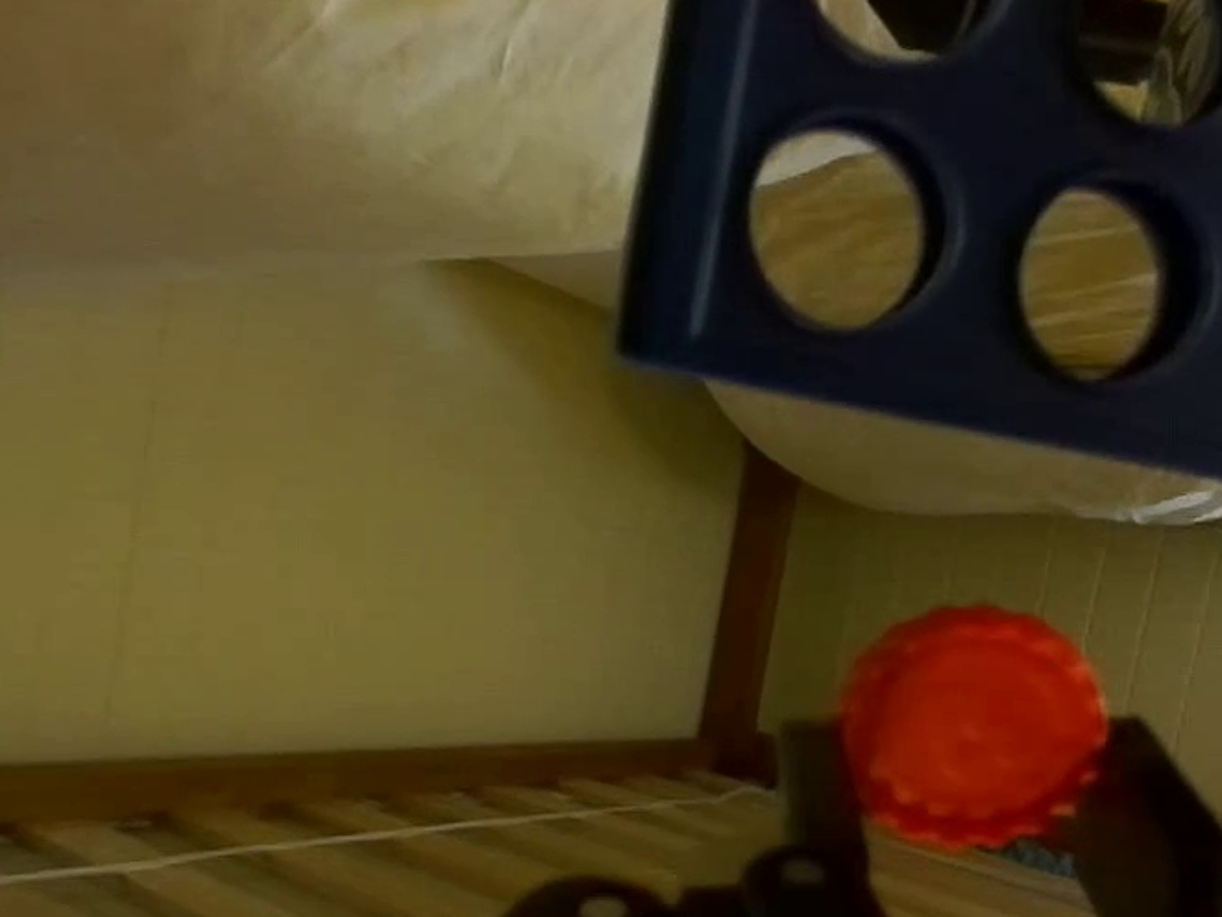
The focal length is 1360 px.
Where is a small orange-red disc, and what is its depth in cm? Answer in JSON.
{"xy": [971, 690], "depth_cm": 15.7}
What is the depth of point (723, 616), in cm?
217.4
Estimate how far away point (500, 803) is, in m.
1.616
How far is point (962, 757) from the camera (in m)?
0.157
